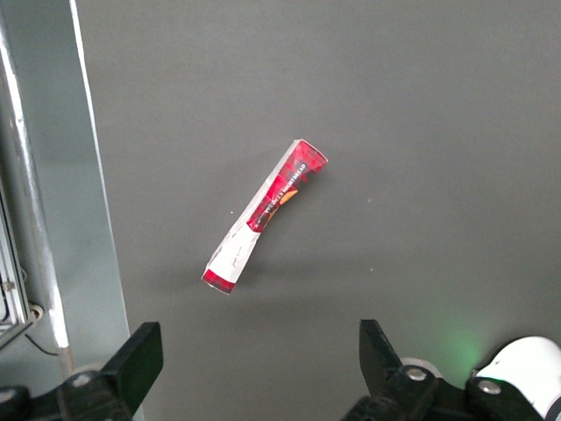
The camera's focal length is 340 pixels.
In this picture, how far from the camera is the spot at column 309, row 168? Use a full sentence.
The spot at column 309, row 168 appears at a camera distance of 39.8cm.
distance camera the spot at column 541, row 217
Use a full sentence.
The depth of the spot at column 541, row 217 is 55.9cm.
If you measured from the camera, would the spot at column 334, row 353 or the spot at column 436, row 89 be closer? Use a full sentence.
Comparing the spot at column 334, row 353 with the spot at column 436, row 89, the nearer to the camera is the spot at column 436, row 89.
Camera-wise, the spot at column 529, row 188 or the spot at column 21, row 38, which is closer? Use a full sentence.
From the camera's viewpoint, the closer of the spot at column 529, row 188 and the spot at column 21, row 38 is the spot at column 529, row 188.
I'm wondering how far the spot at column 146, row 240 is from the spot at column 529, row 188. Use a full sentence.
The spot at column 529, row 188 and the spot at column 146, row 240 sit about 61.0cm from each other.
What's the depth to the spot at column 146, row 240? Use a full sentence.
The range from the camera to the spot at column 146, row 240 is 50.7cm.
